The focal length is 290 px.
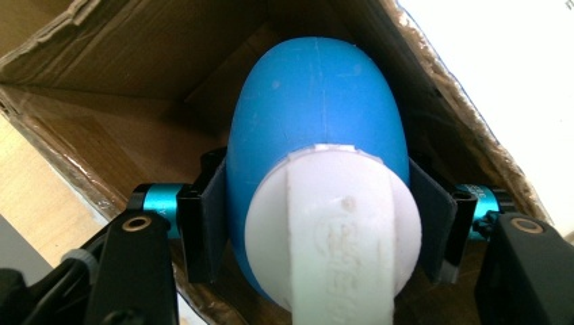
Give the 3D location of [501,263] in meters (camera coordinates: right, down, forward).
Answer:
(0.048, 0.023, 0.065)

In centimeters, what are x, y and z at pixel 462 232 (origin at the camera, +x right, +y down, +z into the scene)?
(4.6, 1.8, 7.7)

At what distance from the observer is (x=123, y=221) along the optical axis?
0.07 meters

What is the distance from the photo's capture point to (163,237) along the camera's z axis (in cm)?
6.5

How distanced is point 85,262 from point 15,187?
0.28 meters

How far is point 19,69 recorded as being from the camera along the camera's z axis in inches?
3.22

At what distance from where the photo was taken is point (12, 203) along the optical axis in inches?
10.61

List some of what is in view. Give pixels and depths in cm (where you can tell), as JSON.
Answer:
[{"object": "white round cap", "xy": [332, 224], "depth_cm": 5.6}, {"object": "open cardboard box", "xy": [122, 87]}]

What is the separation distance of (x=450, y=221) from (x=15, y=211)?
354mm

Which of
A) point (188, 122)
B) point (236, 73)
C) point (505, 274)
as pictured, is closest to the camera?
point (505, 274)

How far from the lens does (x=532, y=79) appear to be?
0.770 feet

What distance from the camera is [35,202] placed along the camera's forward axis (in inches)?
10.59

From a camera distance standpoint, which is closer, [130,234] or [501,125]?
[130,234]

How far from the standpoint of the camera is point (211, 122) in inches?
9.68

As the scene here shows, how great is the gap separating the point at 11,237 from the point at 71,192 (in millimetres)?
75

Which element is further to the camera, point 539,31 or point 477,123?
point 539,31

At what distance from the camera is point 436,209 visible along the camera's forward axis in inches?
3.21

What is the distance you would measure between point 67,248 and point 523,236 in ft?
1.12
